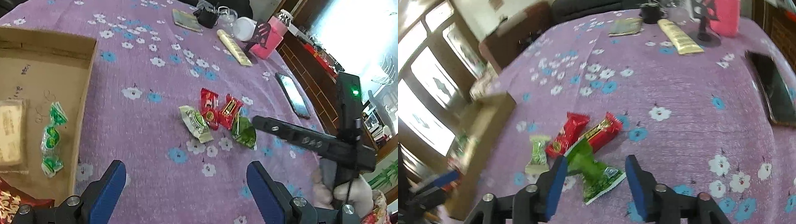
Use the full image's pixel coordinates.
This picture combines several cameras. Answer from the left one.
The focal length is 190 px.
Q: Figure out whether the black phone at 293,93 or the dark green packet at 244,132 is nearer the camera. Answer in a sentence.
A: The nearer to the camera, of the dark green packet at 244,132 and the black phone at 293,93, is the dark green packet.
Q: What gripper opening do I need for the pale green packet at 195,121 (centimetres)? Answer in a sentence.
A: A gripper closing on the pale green packet at 195,121 needs an opening of about 2.5 cm.
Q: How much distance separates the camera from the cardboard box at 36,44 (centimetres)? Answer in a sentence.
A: The cardboard box at 36,44 lies at roughly 19.5 cm from the camera.
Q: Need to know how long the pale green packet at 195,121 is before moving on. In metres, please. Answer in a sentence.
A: Measured along its longest side, the pale green packet at 195,121 is about 0.059 m.
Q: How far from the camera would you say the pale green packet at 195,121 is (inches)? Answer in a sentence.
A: In camera coordinates, the pale green packet at 195,121 has a depth of 9.7 in.
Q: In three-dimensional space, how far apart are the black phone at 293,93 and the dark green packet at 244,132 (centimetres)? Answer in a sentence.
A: The distance separating the black phone at 293,93 and the dark green packet at 244,132 is roughly 31.9 cm.
